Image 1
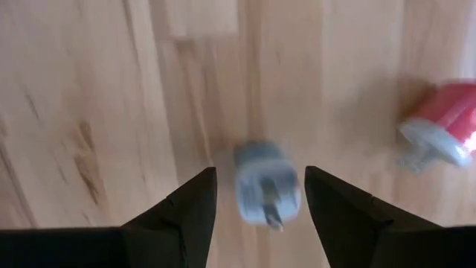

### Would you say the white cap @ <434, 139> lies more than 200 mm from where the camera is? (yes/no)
No

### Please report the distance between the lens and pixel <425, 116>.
124 mm

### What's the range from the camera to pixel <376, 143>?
149 mm

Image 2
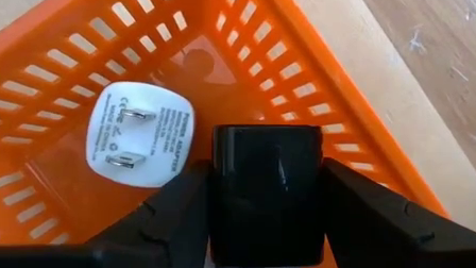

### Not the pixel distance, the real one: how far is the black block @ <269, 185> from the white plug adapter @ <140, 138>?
40 mm

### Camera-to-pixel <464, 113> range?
150 mm

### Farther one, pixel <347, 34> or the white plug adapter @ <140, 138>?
Pixel <347, 34>

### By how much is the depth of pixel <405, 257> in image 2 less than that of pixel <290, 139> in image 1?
83 mm

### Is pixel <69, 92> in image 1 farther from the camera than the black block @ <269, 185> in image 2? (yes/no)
Yes

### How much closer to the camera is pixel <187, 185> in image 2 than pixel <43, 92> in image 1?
47 mm

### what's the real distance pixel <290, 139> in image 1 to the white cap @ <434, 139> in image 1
72 mm

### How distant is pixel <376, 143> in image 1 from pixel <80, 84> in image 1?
176 mm

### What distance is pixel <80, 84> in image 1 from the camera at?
132 mm

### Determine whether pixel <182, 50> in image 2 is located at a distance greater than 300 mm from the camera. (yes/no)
No

